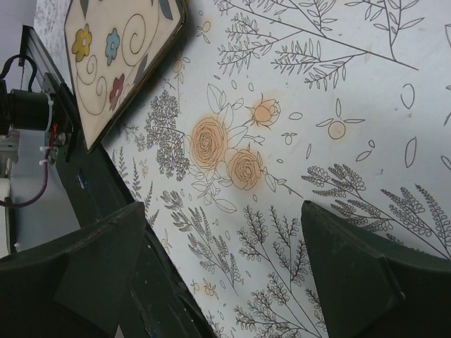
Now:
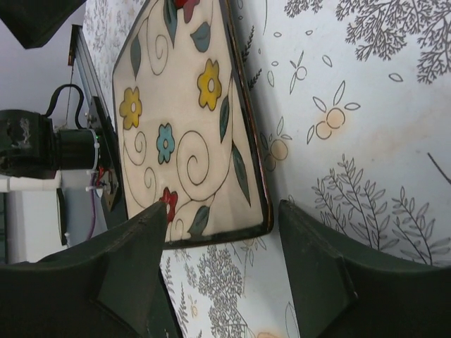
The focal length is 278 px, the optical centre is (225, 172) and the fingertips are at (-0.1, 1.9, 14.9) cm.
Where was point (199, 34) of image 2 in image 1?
out of view
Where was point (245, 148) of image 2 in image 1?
out of view
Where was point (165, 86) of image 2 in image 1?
[109, 3]
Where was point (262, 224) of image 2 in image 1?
[179, 20]
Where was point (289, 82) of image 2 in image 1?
out of view
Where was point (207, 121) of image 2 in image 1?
[141, 0]
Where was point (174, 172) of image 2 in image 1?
[120, 60]
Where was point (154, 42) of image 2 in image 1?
out of view
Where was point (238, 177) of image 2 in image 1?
[164, 13]
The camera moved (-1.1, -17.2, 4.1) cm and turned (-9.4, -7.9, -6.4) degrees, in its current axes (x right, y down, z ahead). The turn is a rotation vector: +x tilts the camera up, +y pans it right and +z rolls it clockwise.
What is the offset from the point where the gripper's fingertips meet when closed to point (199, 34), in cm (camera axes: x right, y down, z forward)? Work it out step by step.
In image 1: out of view, so can't triangulate
Estimated depth: about 19.4 cm
Right of the camera = (x - centre x) * depth / focal length = (199 - 225) * 19.4 / 278 = -1.8 cm
Down from the camera = (y - centre y) * depth / focal length = (34 - 172) * 19.4 / 278 = -9.6 cm
From the fingertips = (right, down, depth) - fingertips = (-1.8, -9.6, 19.4) - (-0.1, 1.9, 14.9) = (-1.7, -11.5, 4.5) cm
Would the fingertips close on that exact spot? no
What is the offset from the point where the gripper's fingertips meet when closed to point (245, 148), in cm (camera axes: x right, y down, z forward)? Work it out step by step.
In image 1: out of view, so can't triangulate
Estimated depth: about 15.0 cm
Right of the camera = (x - centre x) * depth / focal length = (245 - 225) * 15.0 / 278 = 1.1 cm
Down from the camera = (y - centre y) * depth / focal length = (148 - 172) * 15.0 / 278 = -1.3 cm
From the fingertips = (right, down, depth) - fingertips = (1.1, -1.3, 15.0) - (-0.1, 1.9, 14.9) = (1.2, -3.2, 0.1) cm
Would the fingertips close on that exact spot? no
